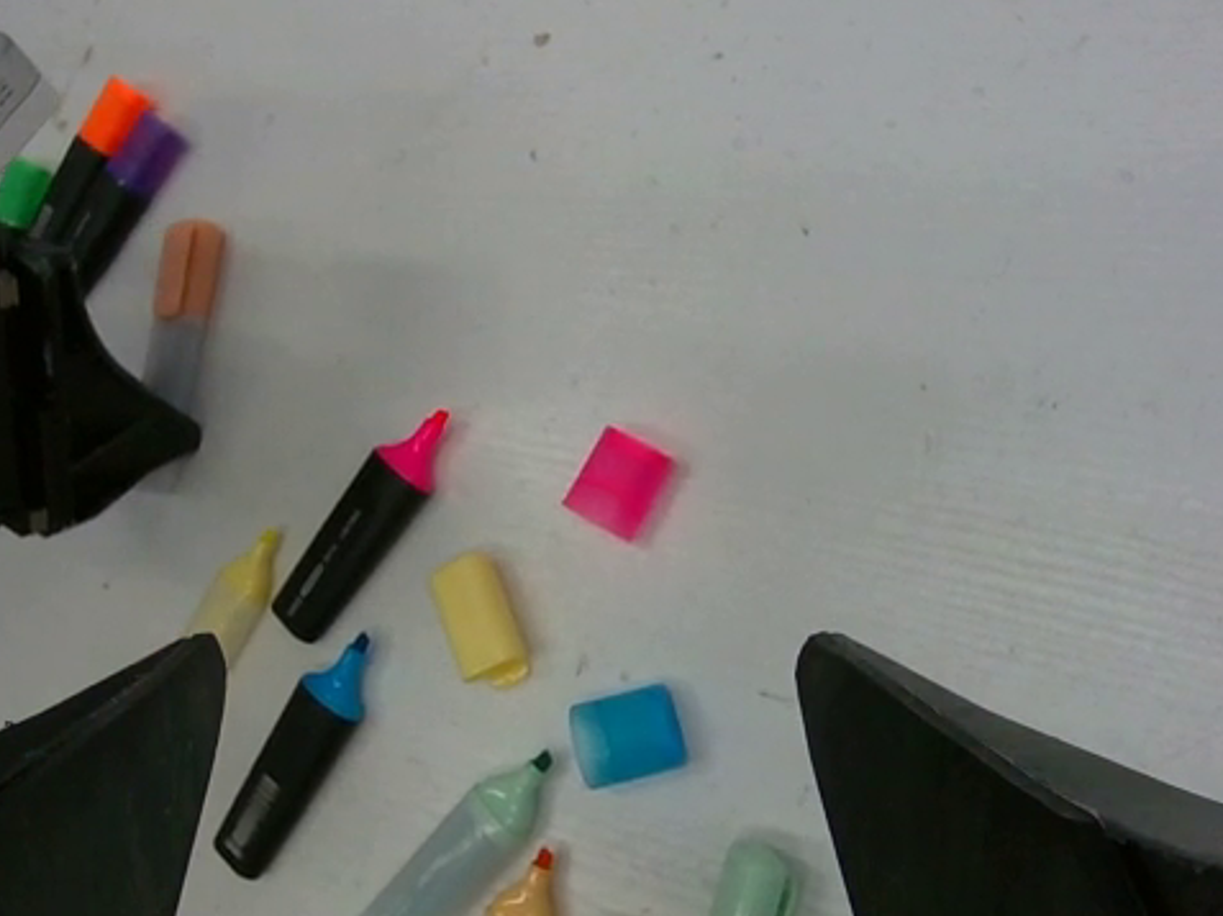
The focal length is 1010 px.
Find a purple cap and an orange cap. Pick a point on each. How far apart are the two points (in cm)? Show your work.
Purple cap: pixel (152, 147), depth ≈ 44.3 cm
Orange cap: pixel (119, 106), depth ≈ 45.8 cm
Difference across the image ≈ 3.2 cm
Depth difference = 45.8 - 44.3 = 1.5 cm
Straight-line distance = √(difference across the image² + depth difference²) = √(3.2² + 1.5²) = 3.5 cm
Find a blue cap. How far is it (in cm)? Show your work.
Location: (626, 735)
Edge pixels: (574, 750), (678, 722)
Size in the image = √((678 - 574)² + (750 - 722)²) = 108 px
Real size ≈ 3.3 cm
Depth = focal length × real size / size in the image = 1010 × 3.3 / 108 = 30.9 cm
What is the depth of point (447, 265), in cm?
37.9
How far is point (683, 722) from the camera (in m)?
0.311
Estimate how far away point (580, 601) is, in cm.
33.3
